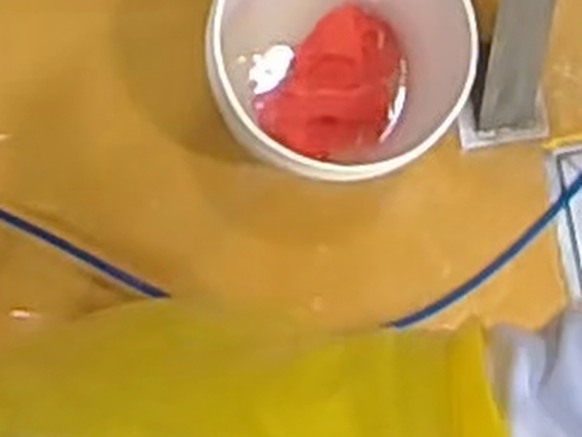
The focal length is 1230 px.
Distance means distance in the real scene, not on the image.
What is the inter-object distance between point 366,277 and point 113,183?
0.34 m

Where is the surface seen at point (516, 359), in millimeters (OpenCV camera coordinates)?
(55, 34, 302)

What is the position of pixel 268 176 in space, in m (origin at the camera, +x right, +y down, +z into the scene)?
(-0.028, -0.053, 1.560)

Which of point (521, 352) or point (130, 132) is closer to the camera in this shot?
point (521, 352)

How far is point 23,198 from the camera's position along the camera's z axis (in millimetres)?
1550

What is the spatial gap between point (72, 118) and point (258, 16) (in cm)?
27.0

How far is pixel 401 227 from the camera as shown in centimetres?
156.4

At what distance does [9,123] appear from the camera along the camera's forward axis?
5.078 feet

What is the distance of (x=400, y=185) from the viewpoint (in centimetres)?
156.3

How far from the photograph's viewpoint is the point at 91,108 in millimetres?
1552

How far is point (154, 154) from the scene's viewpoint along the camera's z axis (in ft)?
5.10

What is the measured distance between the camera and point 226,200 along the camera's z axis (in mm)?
1559

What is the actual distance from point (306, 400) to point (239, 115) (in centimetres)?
98.3

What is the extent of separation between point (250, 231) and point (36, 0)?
39.3cm

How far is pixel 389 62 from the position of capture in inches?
60.03

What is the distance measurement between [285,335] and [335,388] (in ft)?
4.15

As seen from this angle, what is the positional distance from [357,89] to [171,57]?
239 mm

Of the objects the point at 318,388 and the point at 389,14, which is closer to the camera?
the point at 318,388

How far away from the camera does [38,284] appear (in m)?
1.50

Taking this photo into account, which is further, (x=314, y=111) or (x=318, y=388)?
(x=314, y=111)

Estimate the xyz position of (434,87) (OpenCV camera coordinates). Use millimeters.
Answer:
(178, -162, 1517)
